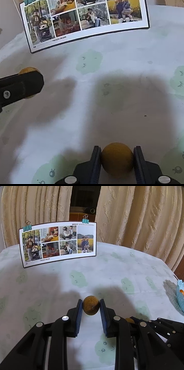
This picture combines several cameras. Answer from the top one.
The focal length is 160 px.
**Question:** what depth is the spot at (134, 34) at
A: 61.0 centimeters B: 13.6 centimeters C: 28.8 centimeters
**Answer:** C

**Question:** What's the distance to the spot at (124, 10) from the camera position?
A: 42.7 centimeters B: 29.2 centimeters C: 20.0 centimeters
**Answer:** B

**Question:** dist the spot at (134, 34) to the spot at (152, 46)?
A: 14.2 centimeters B: 1.6 centimeters C: 3.4 centimeters D: 6.9 centimeters
**Answer:** D

**Question:** What's the z-distance of the spot at (95, 77) from the camera?
A: 50.5 centimeters B: 13.4 centimeters C: 20.9 centimeters D: 32.5 centimeters
**Answer:** C

**Question:** Give me the depth of the spot at (26, 27).
A: 17.2 centimeters B: 34.9 centimeters C: 71.0 centimeters D: 8.4 centimeters
**Answer:** B

**Question:** What's the distance to the spot at (152, 46) from the camera position?
A: 23.4 centimeters B: 40.6 centimeters C: 70.6 centimeters D: 13.5 centimeters
**Answer:** A

